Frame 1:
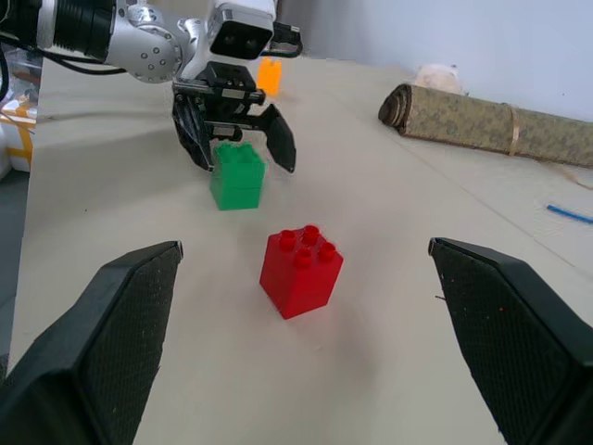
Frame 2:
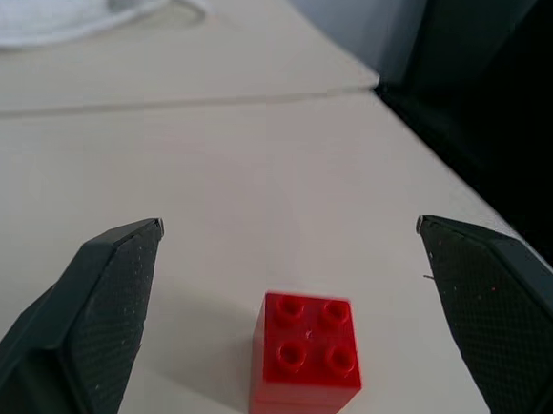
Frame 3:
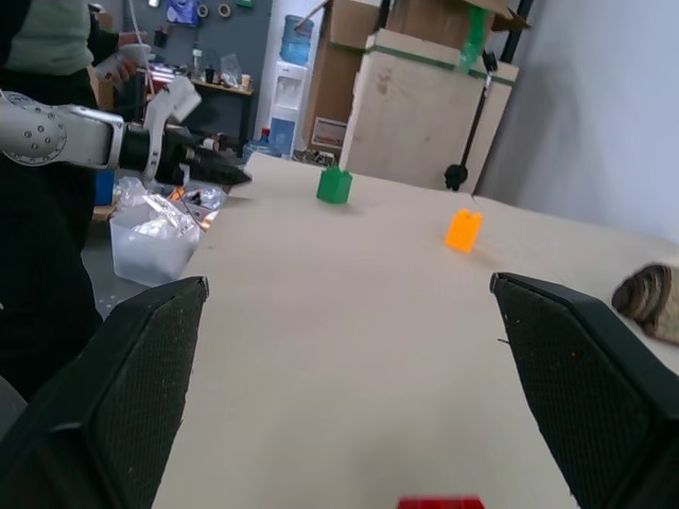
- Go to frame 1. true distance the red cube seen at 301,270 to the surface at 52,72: 420 millimeters
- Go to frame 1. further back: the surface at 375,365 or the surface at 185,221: the surface at 185,221
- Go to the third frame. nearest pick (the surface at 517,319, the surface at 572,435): the surface at 572,435
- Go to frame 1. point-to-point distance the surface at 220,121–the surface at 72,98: 181 millimeters
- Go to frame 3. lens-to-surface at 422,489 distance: 183 millimeters
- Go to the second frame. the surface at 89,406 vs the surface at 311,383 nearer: the surface at 89,406
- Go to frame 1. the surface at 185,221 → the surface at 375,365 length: 153 millimeters
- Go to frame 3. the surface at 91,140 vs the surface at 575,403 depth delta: 335 millimeters
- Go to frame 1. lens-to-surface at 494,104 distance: 519 millimeters
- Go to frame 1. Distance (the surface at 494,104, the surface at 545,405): 558 millimeters
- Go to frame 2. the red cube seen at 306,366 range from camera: 115 millimeters
